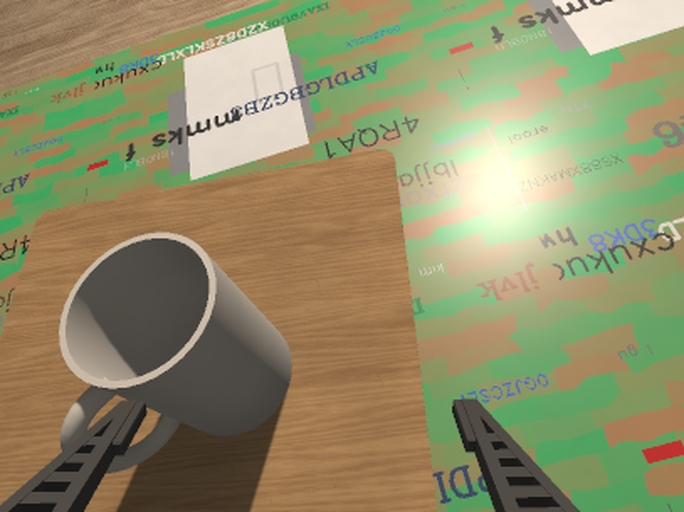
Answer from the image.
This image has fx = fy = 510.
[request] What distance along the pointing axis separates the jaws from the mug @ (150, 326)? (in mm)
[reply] Around 128 mm to go.
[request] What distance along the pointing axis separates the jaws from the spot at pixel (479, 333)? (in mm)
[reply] Around 129 mm to go.
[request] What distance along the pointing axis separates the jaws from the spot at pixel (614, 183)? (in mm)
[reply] Around 184 mm to go.
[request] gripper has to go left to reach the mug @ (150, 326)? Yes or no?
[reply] Yes.
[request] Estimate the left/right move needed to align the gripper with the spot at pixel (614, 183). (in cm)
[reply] Should be 18.1 cm to the right.
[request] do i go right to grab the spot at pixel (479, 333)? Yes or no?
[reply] Yes.
